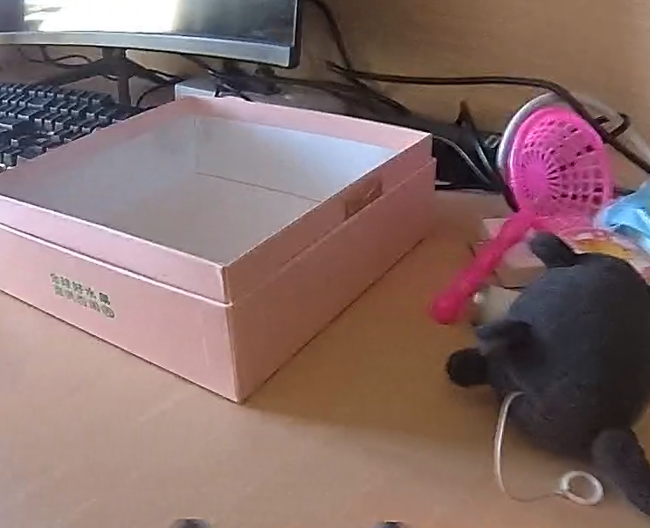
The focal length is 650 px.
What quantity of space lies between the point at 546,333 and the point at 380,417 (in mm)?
86

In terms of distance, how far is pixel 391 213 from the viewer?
1.227ft

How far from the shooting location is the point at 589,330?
234mm

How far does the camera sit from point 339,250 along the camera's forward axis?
33.0 centimetres

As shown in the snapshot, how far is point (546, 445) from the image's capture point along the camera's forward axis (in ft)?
0.80

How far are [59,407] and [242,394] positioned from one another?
9.0 centimetres

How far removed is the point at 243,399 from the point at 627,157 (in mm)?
296

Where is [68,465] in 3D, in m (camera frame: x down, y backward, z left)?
(0.084, -0.259, 0.112)

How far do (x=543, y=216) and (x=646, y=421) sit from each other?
5.48 inches

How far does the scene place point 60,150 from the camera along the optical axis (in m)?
0.39

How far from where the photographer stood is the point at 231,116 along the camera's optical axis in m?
0.47

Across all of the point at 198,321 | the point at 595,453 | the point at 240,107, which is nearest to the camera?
the point at 595,453

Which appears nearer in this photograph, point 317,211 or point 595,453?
point 595,453

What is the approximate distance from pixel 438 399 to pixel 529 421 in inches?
2.26

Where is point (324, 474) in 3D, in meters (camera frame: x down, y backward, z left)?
(0.084, -0.255, 0.000)

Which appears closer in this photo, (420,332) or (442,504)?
(442,504)

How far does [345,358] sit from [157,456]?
0.343 ft

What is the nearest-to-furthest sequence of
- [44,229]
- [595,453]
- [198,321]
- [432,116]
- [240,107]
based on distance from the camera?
[595,453] → [198,321] → [44,229] → [240,107] → [432,116]

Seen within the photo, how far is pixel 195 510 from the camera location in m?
0.24

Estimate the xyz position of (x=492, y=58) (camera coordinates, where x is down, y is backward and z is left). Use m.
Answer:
(-0.170, -0.504, -0.135)

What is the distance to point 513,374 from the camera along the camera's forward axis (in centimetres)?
24.3

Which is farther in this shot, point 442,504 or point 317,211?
point 317,211

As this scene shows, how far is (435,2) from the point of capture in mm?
517
